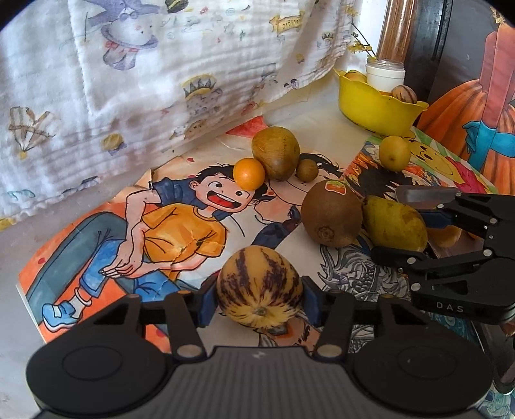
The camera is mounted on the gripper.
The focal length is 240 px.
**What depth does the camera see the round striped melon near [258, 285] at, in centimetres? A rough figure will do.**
12 cm.

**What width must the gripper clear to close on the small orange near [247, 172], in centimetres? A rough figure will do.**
3 cm.

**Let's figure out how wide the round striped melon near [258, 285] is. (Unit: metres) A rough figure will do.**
0.05 m.

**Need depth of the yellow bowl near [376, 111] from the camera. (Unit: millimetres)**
371 mm.

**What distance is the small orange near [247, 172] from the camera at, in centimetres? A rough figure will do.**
23 cm.

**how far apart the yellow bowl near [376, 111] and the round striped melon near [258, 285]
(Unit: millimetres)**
410 mm.

